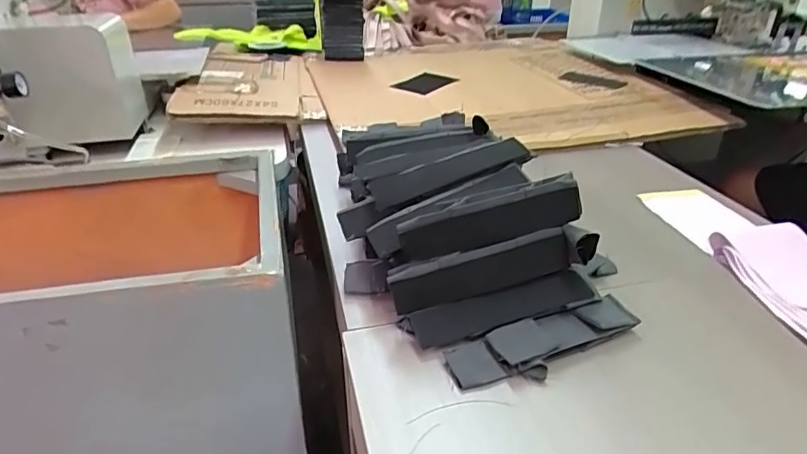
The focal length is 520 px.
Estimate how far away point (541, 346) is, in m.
0.480
